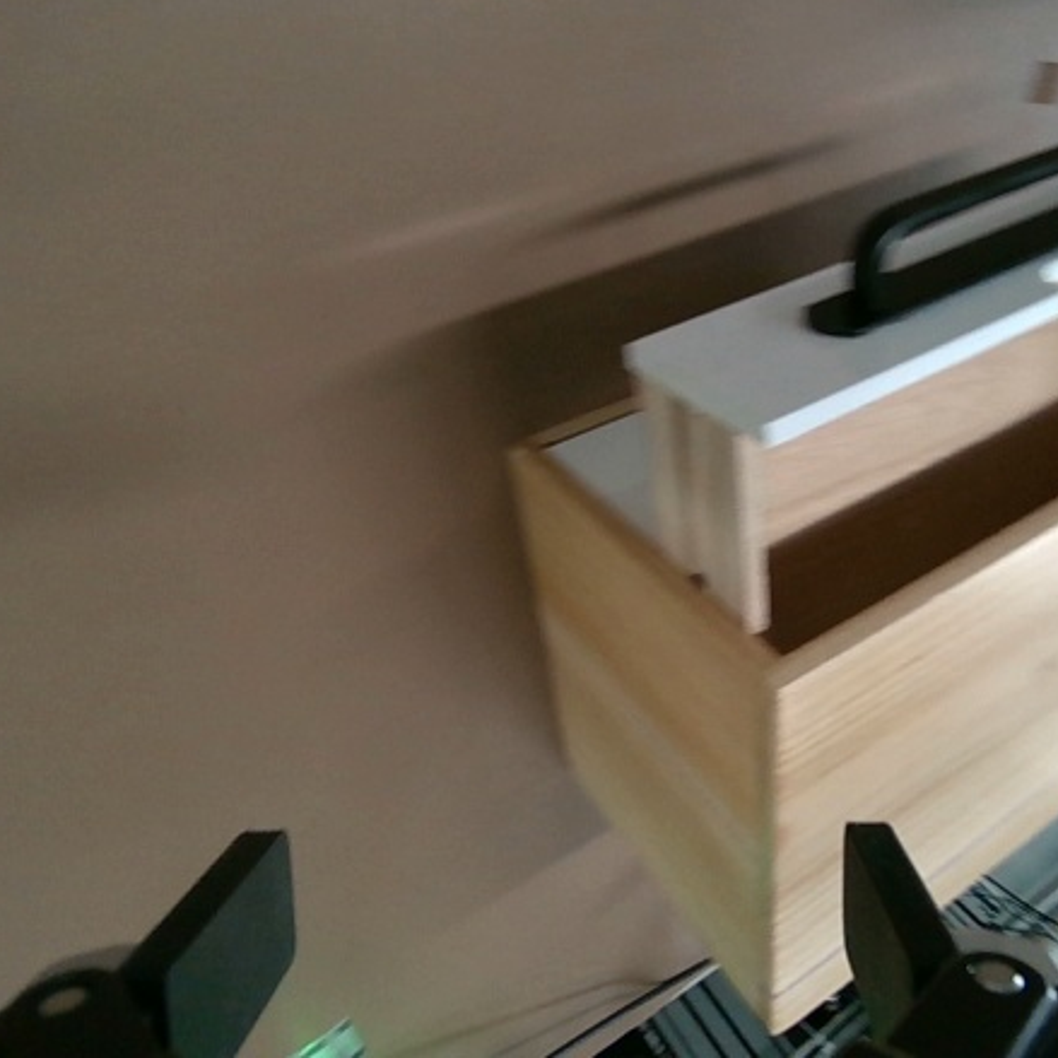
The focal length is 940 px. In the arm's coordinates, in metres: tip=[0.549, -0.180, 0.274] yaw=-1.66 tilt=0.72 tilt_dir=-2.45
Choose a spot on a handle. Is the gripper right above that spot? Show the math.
Handle: pixel (883, 297)
Spot straight below the gripper: (225, 324)
Gap right in the picture ≈ 0.194 m
Gap up in the picture ≈ 0.017 m
Picture right, in the arm's axes = (cos(yaw), sin(yaw)) = (cos(-1.66), sin(-1.66)) = (-0.089, -0.996)
Picture up, in the arm's axes = (-sin(yaw), cos(yaw)) = (0.996, -0.089)
Move = gap right × picture right + gap up × picture up = 0.194 × (-0.089, -0.996) + 0.017 × (0.996, -0.089) = (0.000, -0.195) m
New position = tip + move = (0.549, -0.180) + (0.000, -0.195) = (0.549, -0.375) m
Distance to move = √(0.000² + (-0.195)²) = 0.195 m
Lined up (within 0.02 m)? 0.195 ≥ 0.02, so no
